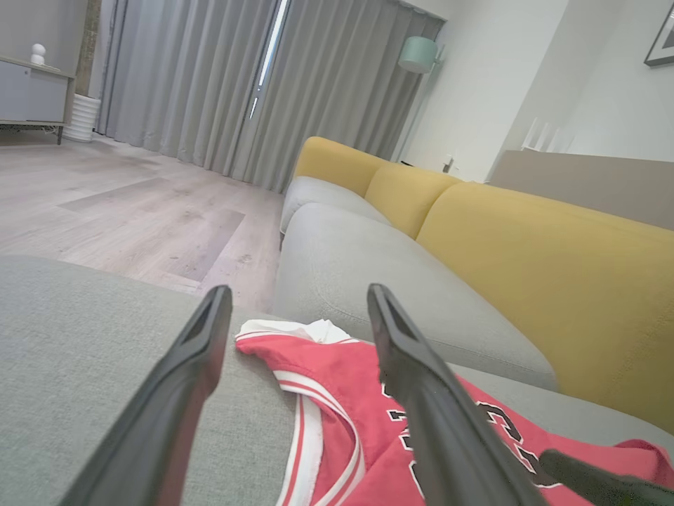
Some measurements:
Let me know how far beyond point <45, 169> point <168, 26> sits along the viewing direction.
4.4 ft

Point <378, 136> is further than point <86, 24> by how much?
4.0 ft

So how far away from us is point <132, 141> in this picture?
10.7 ft

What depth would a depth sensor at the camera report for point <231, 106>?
10.9 ft

